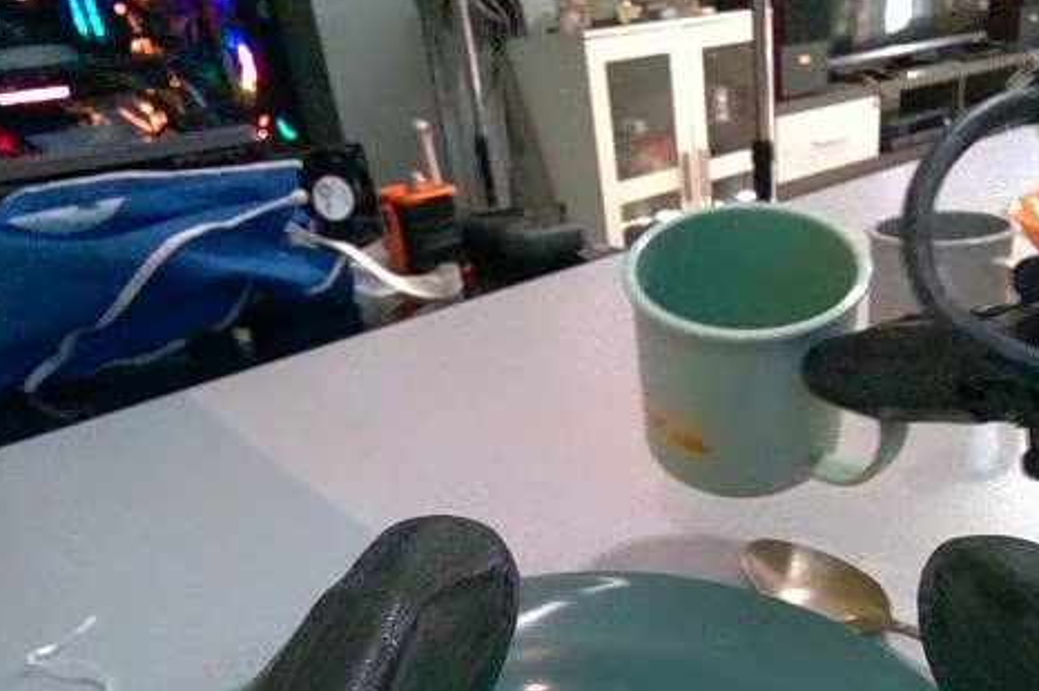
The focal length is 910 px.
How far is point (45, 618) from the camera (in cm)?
37.2
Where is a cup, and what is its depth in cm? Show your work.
Pixel: (743, 286)
Edge pixels: (742, 205), (783, 490)
Span in pixels = sqrt((783 - 742)^2 + (490 - 205)^2) = 288 px
Actual span: about 10.5 cm
Depth = focal length * actual span / span in pixels = 910 * 10.5 / 288 = 33.2 cm
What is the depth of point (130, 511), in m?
0.454
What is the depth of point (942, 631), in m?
0.100
